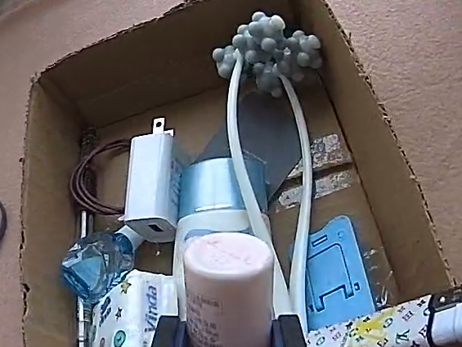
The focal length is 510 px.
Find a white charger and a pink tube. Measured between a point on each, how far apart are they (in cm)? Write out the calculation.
White charger: at (153, 185), depth ≈ 24.1 cm
Pink tube: at (228, 329), depth ≈ 10.8 cm
Offset in the image plane ≈ 5.0 cm
Depth offset = 24.1 − 10.8 = 13.3 cm
Straight-line distance = √(offset in the image plane² + depth offset²) = √(5.0² + 13.3²) = 14.2 cm
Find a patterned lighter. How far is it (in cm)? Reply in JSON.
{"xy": [396, 329], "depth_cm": 16.4}
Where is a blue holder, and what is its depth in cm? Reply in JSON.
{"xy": [334, 278], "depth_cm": 21.8}
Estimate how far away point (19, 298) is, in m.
0.29
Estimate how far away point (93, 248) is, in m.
0.24
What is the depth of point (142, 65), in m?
0.28
